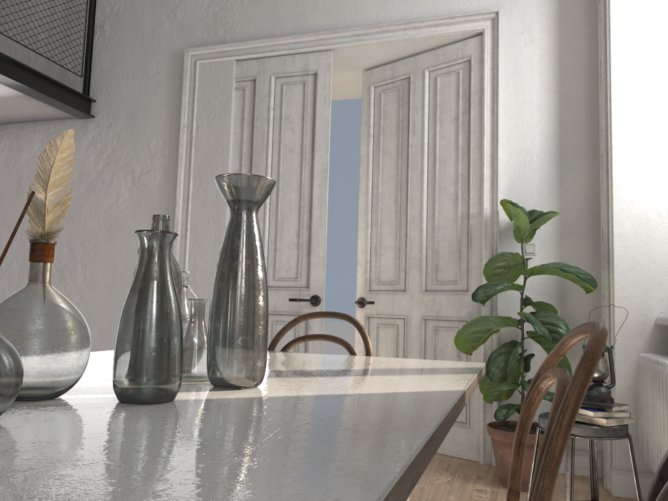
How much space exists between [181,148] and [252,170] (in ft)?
2.05

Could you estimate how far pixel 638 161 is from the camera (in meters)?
3.17

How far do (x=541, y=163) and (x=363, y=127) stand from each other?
143 centimetres

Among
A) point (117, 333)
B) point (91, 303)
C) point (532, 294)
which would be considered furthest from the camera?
point (91, 303)

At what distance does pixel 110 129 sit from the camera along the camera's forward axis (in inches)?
187

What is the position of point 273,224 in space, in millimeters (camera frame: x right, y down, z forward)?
(-449, -226, 4255)

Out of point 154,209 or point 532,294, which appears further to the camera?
point 154,209

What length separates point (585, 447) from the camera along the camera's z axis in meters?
3.44

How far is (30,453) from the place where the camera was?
0.55 metres

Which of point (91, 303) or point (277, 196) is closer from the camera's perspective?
point (277, 196)

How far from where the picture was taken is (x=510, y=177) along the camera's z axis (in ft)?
12.2

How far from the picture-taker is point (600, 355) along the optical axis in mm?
837

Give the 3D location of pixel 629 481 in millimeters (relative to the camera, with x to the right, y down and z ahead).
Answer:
(1543, 1177, 3018)

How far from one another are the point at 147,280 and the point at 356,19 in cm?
377

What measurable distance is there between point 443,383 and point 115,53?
15.0 feet

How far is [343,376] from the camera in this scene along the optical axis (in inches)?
50.3

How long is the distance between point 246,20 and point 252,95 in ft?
1.94

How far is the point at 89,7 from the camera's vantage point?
4790mm

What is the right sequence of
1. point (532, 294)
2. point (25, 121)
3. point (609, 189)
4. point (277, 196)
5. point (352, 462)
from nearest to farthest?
1. point (352, 462)
2. point (609, 189)
3. point (532, 294)
4. point (277, 196)
5. point (25, 121)

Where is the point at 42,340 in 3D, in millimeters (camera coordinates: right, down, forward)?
(-407, 118, 807)

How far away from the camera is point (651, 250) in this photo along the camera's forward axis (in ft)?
10.2

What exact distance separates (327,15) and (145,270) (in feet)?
12.6

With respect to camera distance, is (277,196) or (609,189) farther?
(277,196)
